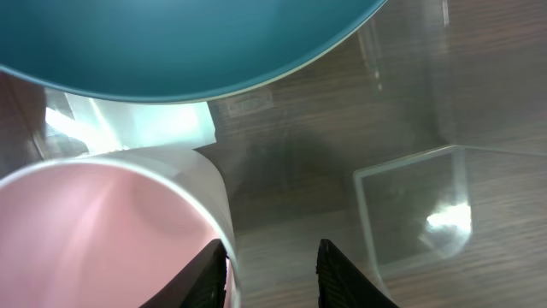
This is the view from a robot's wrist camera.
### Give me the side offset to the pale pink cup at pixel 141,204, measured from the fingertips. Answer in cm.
7.0 cm left

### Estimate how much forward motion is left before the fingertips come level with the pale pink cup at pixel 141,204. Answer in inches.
~1.9 in

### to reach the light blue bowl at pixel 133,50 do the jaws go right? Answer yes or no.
no

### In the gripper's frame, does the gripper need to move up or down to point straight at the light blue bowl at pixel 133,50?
up

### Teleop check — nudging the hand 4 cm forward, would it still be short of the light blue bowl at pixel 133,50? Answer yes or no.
yes

